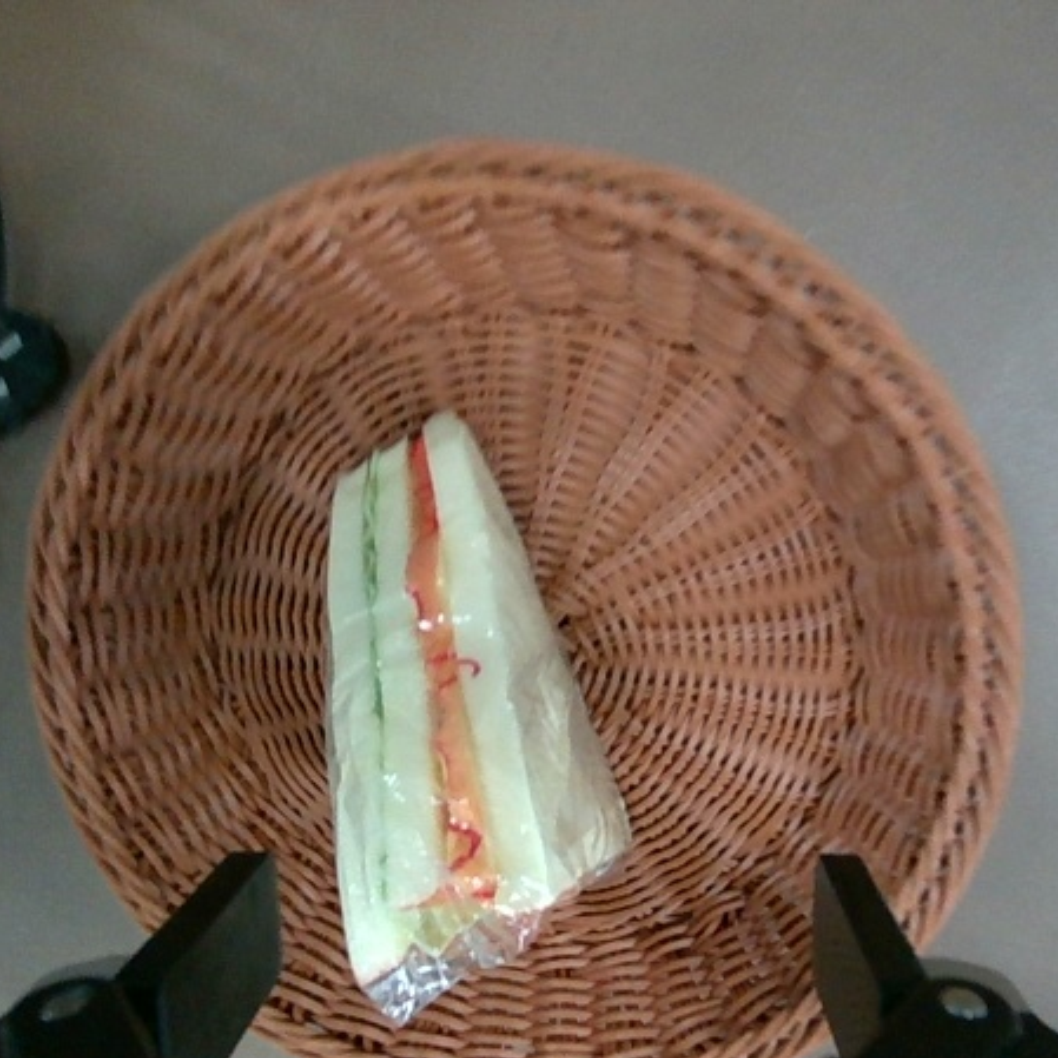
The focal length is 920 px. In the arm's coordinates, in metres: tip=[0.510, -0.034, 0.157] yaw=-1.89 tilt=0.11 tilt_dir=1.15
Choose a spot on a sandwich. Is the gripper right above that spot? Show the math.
Sandwich: at (451, 705)
Spot straight below the gripper: (627, 671)
Gap right in the image ≈ -0.033 m
Gap up in the image ≈ 0.014 m, after correcting for the viewing angle (in raw pixels, the point is below the landing spot)
Image right, in the arm's axes = (cos(yaw), sin(yaw)) = (cos(-1.89), sin(-1.89)) = (-0.314, -0.949)
Image up, in the arm's axes = (-sin(yaw), cos(yaw)) = (0.949, -0.314)
Move = gap right × image right + gap up × image up = -0.033 × (-0.314, -0.949) + 0.014 × (0.949, -0.314) = (0.024, 0.027) m
New position = tip + move = (0.510, -0.034) + (0.024, 0.027) = (0.534, -0.007) m
Distance to move = √(0.024² + 0.027²) = 0.036 m
Lined up (within 0.02 m)? 0.036 ≥ 0.02, so no
